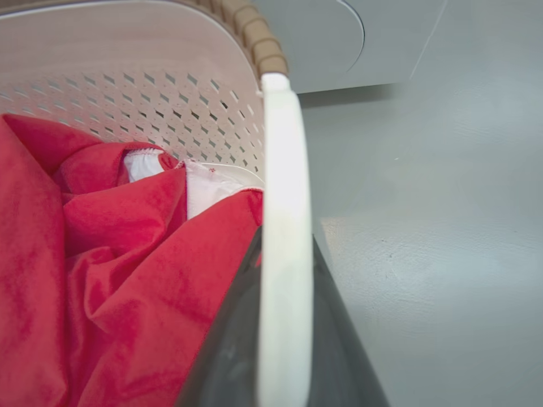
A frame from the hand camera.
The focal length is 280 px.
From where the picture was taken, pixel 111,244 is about 18.8 centimetres away.
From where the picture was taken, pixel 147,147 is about 21.4 centimetres away.
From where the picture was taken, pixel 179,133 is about 20.6 centimetres away.
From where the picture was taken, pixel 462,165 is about 24.5 centimetres away.
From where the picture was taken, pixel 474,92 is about 26.0 centimetres away.
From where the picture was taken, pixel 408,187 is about 25.1 centimetres away.
